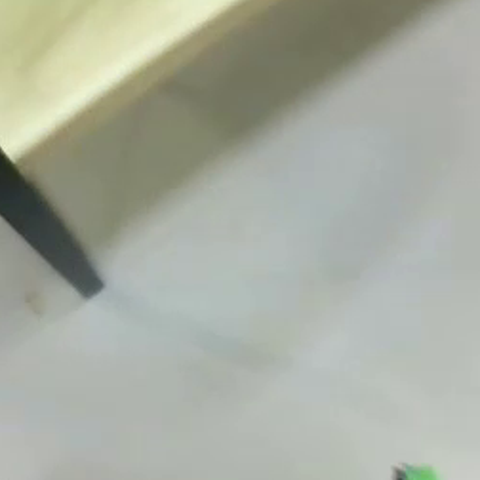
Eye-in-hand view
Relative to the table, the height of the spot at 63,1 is 16.3 centimetres.
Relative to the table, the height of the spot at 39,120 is 16.3 centimetres.
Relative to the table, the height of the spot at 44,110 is 16.3 centimetres.
